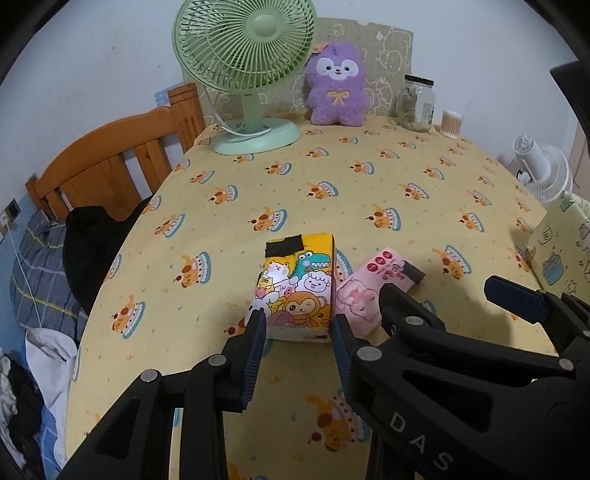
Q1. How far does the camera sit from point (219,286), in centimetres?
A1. Maybe 17.5 cm.

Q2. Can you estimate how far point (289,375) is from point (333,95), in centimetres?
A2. That's roughly 49.7 cm.

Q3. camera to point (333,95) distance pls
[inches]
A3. It's 16.4 in away.

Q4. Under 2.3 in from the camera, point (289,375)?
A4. No

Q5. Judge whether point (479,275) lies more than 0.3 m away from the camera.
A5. No

